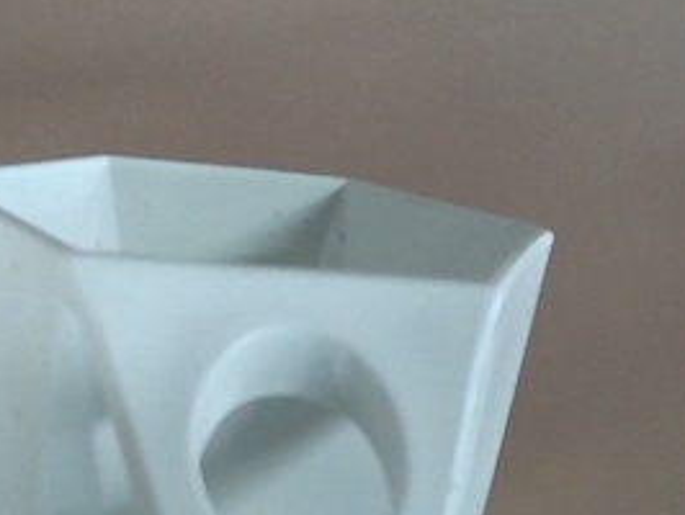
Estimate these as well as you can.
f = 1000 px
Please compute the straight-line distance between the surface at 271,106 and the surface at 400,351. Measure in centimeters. Around 41.4 cm.
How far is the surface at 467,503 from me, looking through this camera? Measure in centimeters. Maybe 13.5 cm.
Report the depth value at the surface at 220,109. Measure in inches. Its depth is about 20.1 in.
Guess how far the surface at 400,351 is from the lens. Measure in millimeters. The camera is 123 mm from the surface at 400,351.
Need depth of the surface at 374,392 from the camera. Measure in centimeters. Looks like 12.4 cm.
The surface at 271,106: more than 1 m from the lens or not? No
